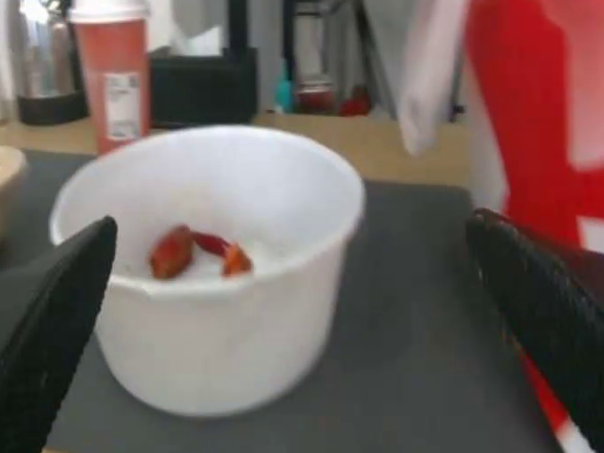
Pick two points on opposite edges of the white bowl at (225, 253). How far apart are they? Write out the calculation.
True size ≈ 23.0 cm
Endpoints: (171, 131), (287, 390)
Size in pixels = √((287 - 171)² + (390 - 131)²) = 284 px
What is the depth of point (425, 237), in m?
0.464
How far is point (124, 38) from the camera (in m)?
0.471
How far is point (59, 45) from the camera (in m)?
0.807
